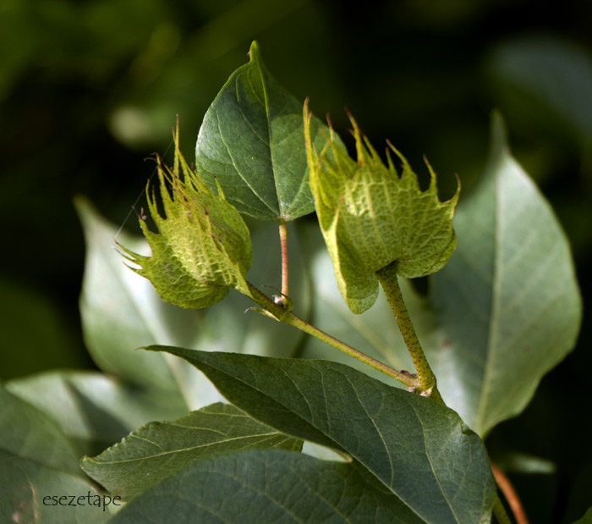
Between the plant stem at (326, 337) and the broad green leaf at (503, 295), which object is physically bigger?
The bigger one is the broad green leaf.

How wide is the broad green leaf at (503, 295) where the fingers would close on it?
I'd put it at 1.8 inches.

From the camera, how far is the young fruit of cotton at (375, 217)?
Estimated at 8.2 inches.

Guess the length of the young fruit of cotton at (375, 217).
It comes to about 1.7 inches.

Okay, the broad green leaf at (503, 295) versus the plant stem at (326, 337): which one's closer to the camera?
Looks like the plant stem.

